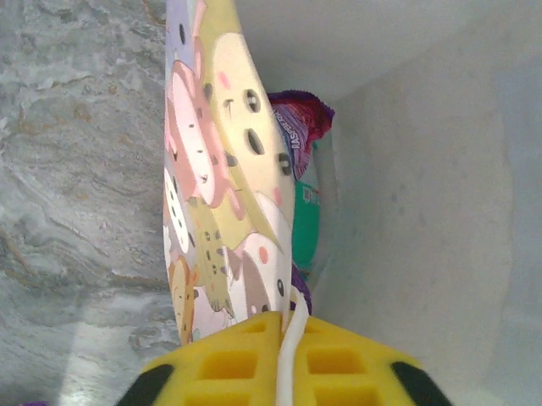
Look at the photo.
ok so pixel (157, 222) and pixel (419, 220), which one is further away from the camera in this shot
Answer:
pixel (157, 222)
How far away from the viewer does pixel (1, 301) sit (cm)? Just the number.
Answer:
27.8
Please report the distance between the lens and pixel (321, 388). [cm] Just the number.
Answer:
5.7
